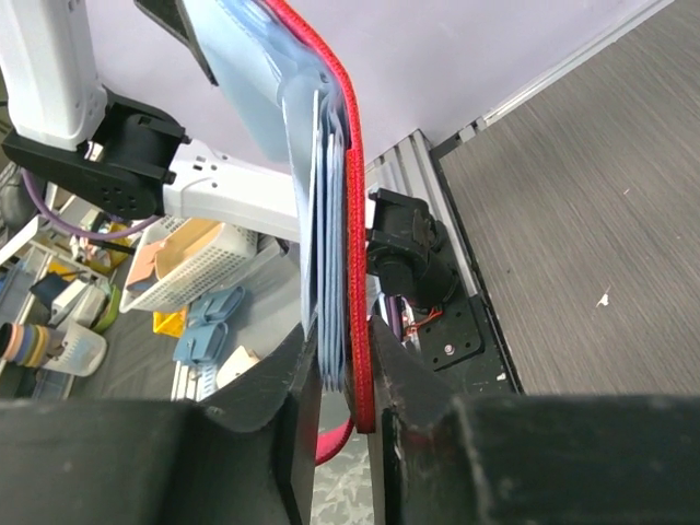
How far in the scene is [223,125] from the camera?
719 mm

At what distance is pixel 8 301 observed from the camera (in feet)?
11.20

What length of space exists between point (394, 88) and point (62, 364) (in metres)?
3.33

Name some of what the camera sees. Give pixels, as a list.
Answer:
- red cover (360, 275)

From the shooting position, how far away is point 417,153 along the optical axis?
738 millimetres

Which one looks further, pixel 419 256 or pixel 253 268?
pixel 253 268

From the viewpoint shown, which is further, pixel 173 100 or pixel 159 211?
pixel 173 100

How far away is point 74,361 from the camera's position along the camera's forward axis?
10.580ft

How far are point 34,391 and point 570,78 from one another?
152.88 inches

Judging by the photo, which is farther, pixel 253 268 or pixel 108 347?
pixel 108 347

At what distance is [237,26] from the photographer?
138 mm

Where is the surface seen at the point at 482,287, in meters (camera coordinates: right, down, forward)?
(0.151, 0.028, 0.537)

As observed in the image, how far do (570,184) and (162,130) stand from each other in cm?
42.6

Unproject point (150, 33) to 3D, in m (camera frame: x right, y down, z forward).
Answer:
(-0.258, -0.296, 0.610)

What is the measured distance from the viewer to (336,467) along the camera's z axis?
0.53 metres

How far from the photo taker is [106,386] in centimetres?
307.4

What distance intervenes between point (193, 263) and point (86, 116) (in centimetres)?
49.3

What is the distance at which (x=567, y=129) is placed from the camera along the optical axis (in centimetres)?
56.5
